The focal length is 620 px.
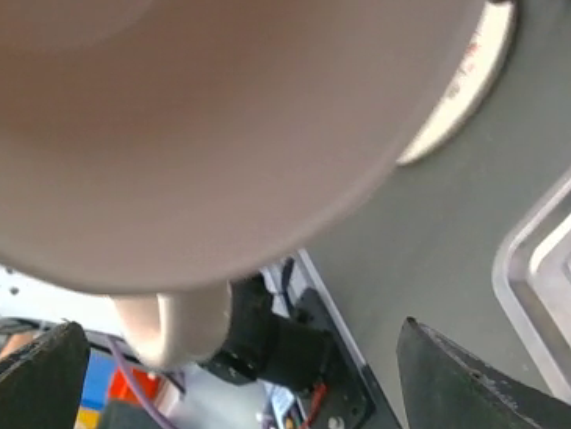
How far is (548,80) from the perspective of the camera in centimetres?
47.6

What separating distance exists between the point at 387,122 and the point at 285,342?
457 millimetres

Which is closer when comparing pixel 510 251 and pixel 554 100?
pixel 510 251

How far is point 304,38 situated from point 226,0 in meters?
0.023

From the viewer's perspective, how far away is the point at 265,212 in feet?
0.348

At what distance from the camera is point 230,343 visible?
1.615 ft

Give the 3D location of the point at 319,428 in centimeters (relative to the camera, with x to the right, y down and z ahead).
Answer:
(3.0, 18.9, 53.4)

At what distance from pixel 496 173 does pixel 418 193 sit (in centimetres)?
9.5

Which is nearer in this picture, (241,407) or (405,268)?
(405,268)

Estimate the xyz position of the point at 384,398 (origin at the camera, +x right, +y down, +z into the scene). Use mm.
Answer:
(79, 147, 486)

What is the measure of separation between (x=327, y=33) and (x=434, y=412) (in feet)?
0.248

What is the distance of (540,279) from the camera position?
398 millimetres

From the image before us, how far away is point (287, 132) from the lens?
0.114 metres

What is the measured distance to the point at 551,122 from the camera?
45.3 cm

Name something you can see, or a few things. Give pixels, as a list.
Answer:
- handle (172, 326)

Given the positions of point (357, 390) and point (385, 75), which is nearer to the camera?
point (385, 75)

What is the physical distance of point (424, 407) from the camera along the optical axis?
0.414ft

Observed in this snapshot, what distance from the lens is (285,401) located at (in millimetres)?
613
